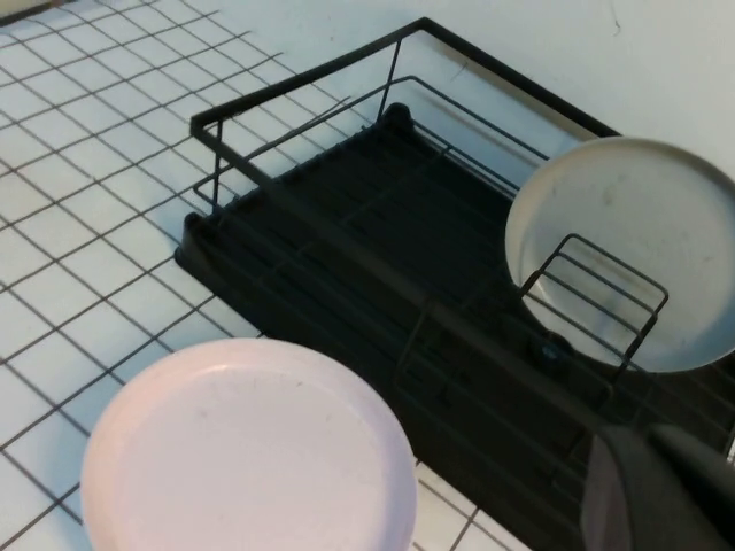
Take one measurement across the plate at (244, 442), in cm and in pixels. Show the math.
Physical span ≈ 19.7 cm
Edges: (89, 444), (408, 444)
Span in pixels = 408 − 89 = 319 px
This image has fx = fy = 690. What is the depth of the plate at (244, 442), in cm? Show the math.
Depth = focal length × physical span / span in pixels = 690 × 19.7 / 319 = 42.6 cm
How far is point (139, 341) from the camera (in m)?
0.510
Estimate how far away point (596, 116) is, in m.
0.695
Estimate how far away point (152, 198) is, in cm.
60.8
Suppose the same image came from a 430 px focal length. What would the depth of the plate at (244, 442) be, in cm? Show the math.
Depth = focal length × physical span / span in pixels = 430 × 19.7 / 319 = 26.6 cm
